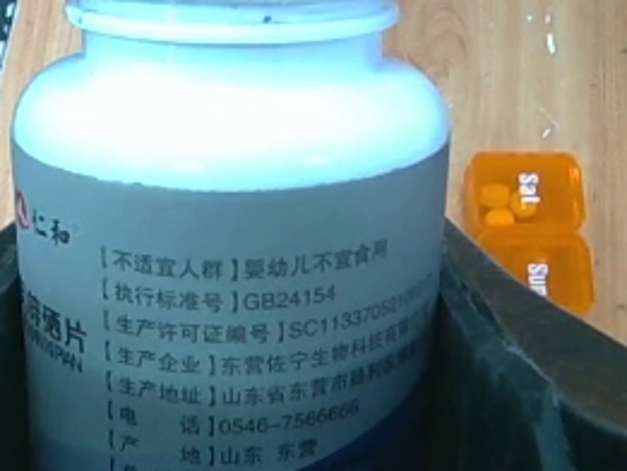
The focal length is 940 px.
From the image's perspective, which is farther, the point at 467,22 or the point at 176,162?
the point at 467,22

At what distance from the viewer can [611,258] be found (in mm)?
353

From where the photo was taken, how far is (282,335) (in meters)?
0.094

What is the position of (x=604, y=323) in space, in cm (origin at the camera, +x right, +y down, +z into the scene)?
(10.5, 3.1, 34.8)

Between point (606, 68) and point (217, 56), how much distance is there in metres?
0.310

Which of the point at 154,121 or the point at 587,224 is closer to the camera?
the point at 154,121

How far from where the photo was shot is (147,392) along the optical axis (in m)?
0.095

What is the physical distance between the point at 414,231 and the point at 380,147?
0.012 metres

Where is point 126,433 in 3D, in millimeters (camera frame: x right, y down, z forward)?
(-19, 20, 97)

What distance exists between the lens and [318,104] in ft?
0.299

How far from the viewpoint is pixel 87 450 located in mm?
100

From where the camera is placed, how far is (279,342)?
9.4 centimetres

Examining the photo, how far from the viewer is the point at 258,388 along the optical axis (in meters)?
0.095

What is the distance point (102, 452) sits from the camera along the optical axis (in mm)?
99

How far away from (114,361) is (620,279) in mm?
289

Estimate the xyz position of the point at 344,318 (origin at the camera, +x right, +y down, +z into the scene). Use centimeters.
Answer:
(0.3, 0.8, 9.6)

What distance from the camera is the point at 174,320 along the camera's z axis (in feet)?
0.302

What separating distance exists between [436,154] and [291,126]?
0.020m

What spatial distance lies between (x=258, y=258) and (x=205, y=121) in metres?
0.014

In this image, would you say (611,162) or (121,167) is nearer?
(121,167)
